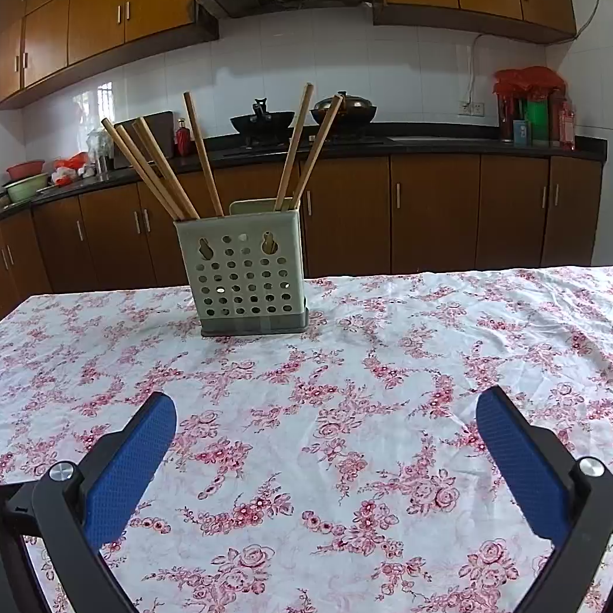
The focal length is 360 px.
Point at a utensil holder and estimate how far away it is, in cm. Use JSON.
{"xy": [244, 258], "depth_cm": 38.2}
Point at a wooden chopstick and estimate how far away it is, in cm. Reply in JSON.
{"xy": [280, 197], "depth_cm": 35.2}
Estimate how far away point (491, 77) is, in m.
1.780
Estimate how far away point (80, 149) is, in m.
1.929
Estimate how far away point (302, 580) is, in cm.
16.3
